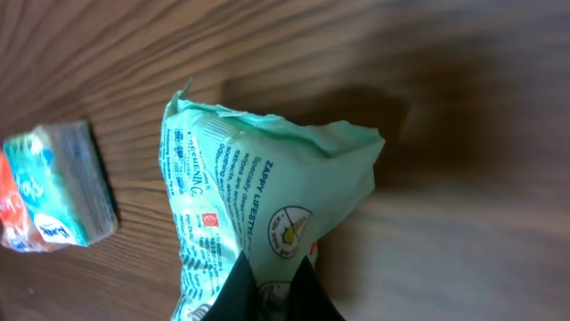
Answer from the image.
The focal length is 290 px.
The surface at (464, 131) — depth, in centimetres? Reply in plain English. The camera sees the surface at (464, 131) at a depth of 9.2 cm.
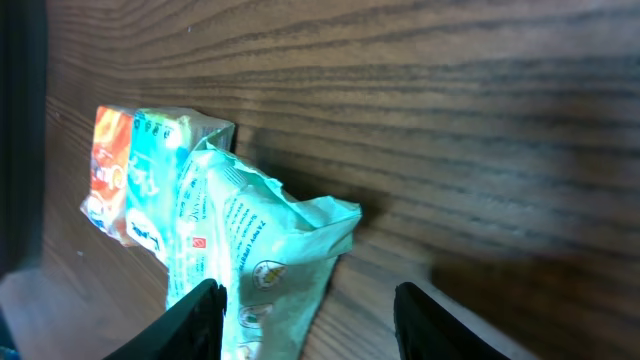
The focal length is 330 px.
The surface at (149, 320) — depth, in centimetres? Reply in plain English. The camera sees the surface at (149, 320) at a depth of 22.9 cm.
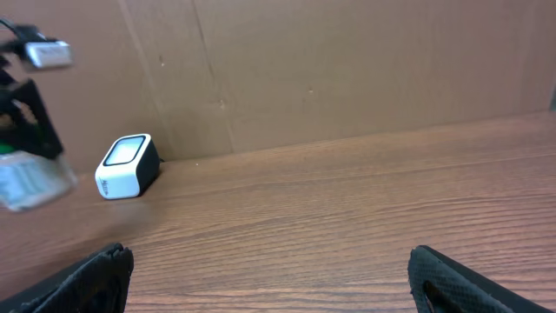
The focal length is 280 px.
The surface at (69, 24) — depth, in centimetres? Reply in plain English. The camera sees the surface at (69, 24) at a depth of 56.3 cm.
